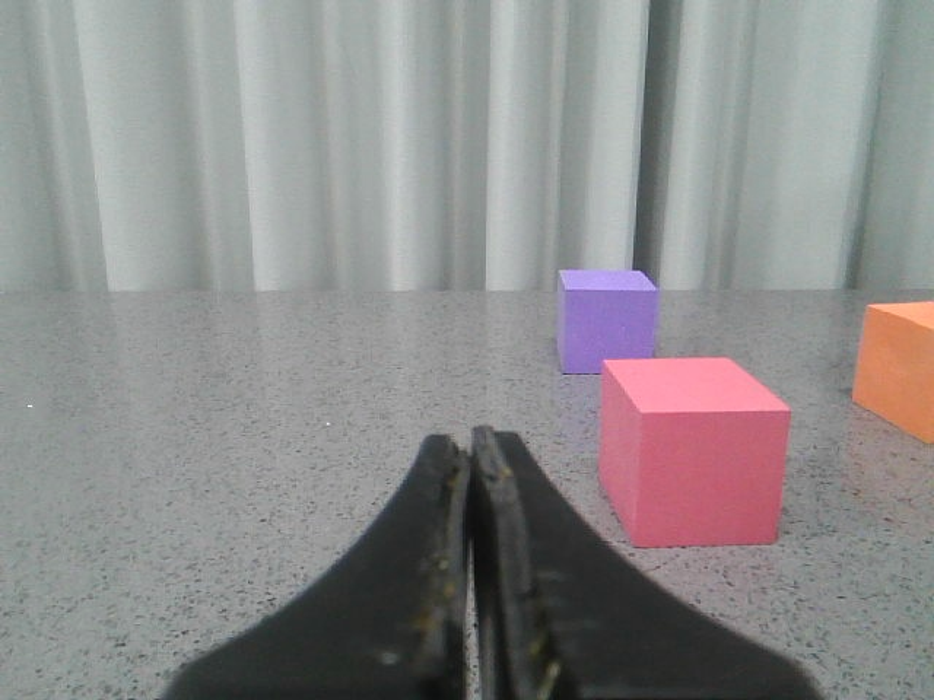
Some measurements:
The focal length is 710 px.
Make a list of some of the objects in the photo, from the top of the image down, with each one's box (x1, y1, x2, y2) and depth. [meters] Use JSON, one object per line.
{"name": "purple cube", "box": [557, 270, 658, 373], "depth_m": 0.478}
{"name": "orange cube", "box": [852, 302, 934, 443], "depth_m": 0.412}
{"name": "pink cube", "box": [598, 357, 791, 547], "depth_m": 0.287}

